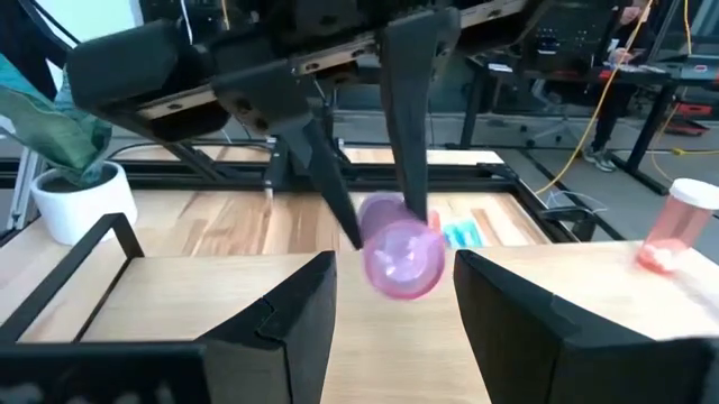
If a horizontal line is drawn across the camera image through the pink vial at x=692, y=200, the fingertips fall below it.
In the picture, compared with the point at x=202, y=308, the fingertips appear higher.
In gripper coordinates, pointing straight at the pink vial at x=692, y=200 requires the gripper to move down.
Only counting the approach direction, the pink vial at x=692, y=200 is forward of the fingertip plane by 112 millimeters.
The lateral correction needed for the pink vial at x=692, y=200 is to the right.
